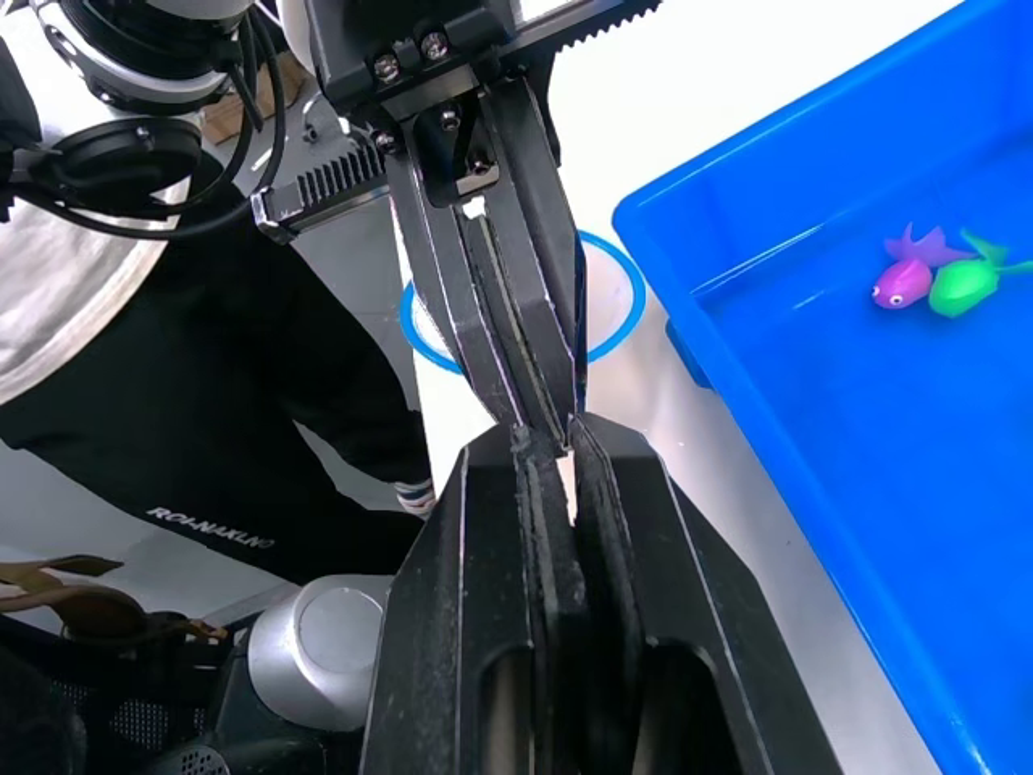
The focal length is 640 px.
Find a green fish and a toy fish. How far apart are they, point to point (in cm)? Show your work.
Green fish: pixel (962, 283), depth: about 23.0 cm
Toy fish: pixel (906, 283), depth: about 23.9 cm
Gap across the image: about 1.6 cm
Depth gap = 23.9 - 23.0 = 0.9 cm
Distance = sqrt(gap across the image^2 + depth gap^2) = sqrt(1.6^2 + 0.9^2) = 1.8 cm
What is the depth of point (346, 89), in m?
0.118
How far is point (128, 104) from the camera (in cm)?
24.9
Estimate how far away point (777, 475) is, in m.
0.174
